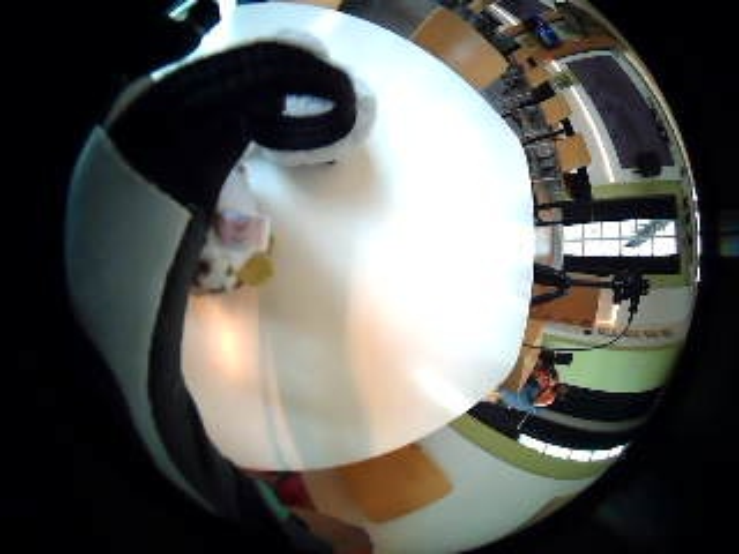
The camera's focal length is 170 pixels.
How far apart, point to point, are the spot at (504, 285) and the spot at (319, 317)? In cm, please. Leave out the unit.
31.1
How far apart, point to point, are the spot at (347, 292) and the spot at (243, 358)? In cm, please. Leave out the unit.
10.9
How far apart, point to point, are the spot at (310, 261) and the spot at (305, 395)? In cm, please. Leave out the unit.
12.8
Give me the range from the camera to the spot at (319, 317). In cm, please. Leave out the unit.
14.0
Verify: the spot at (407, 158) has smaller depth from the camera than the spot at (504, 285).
yes
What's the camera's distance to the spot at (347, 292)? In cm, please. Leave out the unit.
15.1
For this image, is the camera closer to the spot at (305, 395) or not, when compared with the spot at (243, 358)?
no
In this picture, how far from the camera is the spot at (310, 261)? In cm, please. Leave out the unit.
13.6
